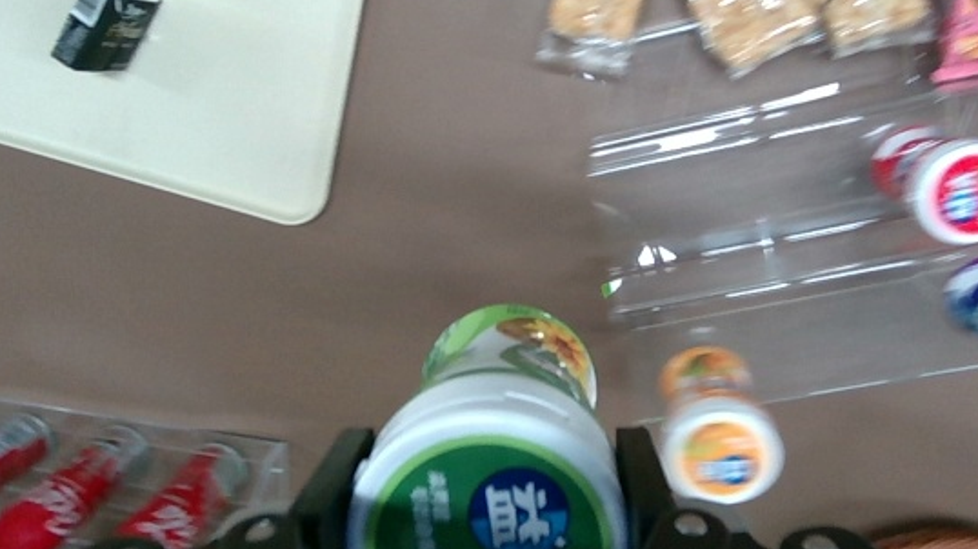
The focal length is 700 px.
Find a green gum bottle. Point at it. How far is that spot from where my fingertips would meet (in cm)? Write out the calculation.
Where the fingertips would meet: at (500, 454), depth ≈ 15.5 cm
Green gum bottle: at (484, 517), depth ≈ 12.7 cm
Forward = object depth − fingertip depth = 12.7 − 15.5 = -2.8 cm
Right of the fingertips ≈ -0.1 cm
Down from the fingertips ≈ 0.2 cm
Distance = √(forward² + right² + down²) = √((-2.8)² + (-0.1)² + 0.2²) = 2.8 cm
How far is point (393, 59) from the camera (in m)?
0.56
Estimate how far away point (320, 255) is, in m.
0.61
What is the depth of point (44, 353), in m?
0.66
